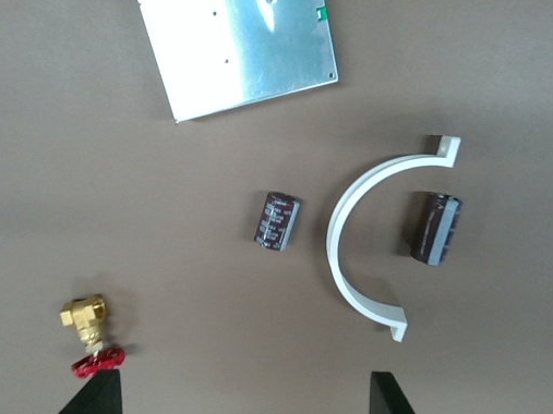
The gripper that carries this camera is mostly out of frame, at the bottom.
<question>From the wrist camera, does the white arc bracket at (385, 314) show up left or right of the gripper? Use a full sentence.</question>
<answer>Relative to the gripper, the white arc bracket at (385, 314) is on the right.</answer>
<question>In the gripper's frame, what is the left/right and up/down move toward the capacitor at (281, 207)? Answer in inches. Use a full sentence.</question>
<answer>Aligning the claw with the capacitor at (281, 207) in the end effector's frame takes 0.7 inches right and 2.7 inches up.</answer>
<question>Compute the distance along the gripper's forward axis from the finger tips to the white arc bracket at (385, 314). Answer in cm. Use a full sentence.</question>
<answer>The remaining forward travel before the fingers are even with the white arc bracket at (385, 314) is 24.3 centimetres.</answer>
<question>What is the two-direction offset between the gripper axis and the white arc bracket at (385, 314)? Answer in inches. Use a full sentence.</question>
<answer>To center the white arc bracket at (385, 314) on the tool axis, the gripper moves 4.7 inches right and 1.4 inches down.</answer>
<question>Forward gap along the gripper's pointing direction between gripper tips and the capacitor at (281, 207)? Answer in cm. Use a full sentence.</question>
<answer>The along-axis distance from the fingertips to the capacitor at (281, 207) works out to 20.7 centimetres.</answer>
